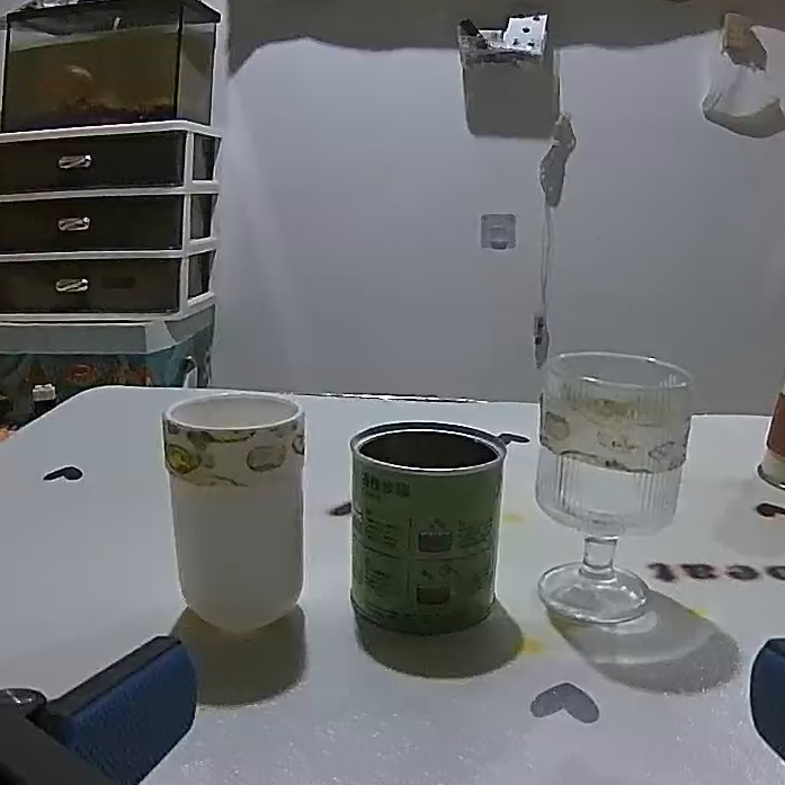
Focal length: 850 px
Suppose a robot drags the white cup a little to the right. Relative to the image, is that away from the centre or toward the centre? Toward the centre
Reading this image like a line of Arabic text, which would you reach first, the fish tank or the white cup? The white cup
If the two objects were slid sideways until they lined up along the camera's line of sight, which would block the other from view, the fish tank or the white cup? The white cup
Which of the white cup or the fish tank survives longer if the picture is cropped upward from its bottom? The fish tank
